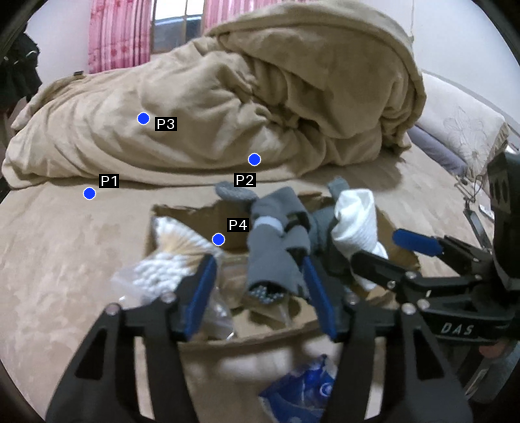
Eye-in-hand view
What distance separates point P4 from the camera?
about 211 mm
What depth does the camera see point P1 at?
about 268 mm
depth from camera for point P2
about 327 mm
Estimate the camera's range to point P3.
about 253 mm
